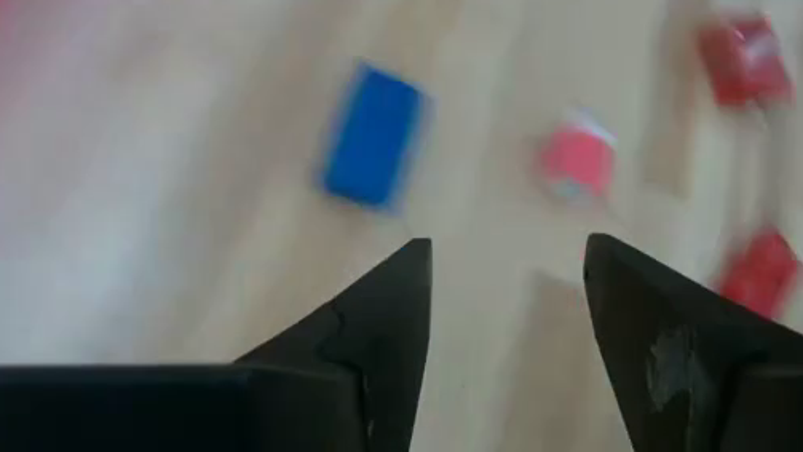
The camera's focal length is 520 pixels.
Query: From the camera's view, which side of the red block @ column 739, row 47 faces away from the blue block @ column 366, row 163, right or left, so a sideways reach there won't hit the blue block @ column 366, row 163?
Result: right
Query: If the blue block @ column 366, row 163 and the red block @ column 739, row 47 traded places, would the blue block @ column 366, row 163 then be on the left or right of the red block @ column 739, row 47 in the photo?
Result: right
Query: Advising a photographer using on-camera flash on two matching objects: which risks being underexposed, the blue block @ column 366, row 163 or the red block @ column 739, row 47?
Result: the red block
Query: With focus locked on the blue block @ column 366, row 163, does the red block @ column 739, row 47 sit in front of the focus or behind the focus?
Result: behind the focus
